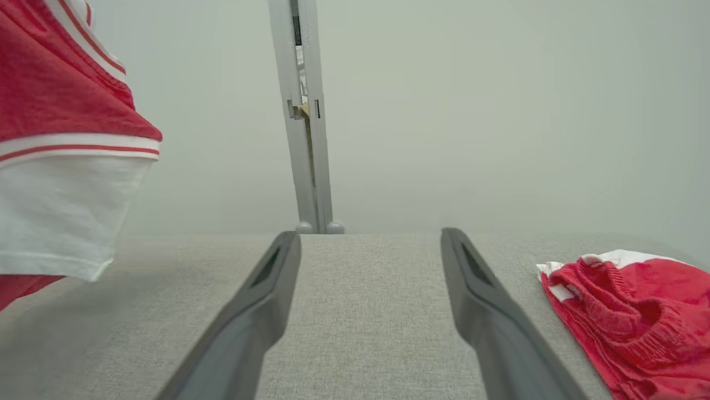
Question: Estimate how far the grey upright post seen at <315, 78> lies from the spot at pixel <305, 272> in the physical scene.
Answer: 16.7 inches.

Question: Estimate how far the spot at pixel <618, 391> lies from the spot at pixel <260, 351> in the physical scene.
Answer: 10.6 inches.

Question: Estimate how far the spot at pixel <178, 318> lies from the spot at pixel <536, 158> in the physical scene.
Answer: 26.1 inches.

